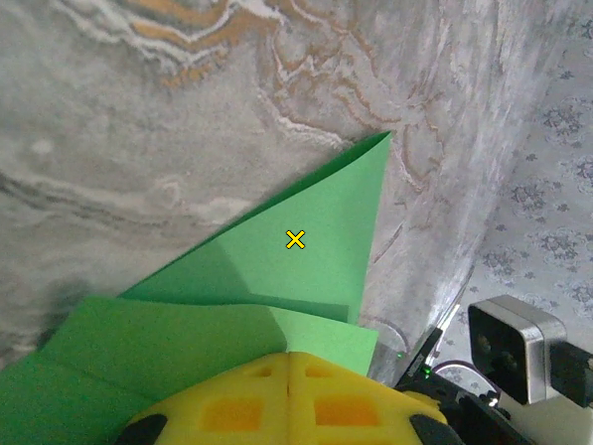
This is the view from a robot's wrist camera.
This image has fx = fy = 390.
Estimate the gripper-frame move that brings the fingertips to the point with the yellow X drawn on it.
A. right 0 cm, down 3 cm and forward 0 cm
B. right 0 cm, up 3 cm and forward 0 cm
B.
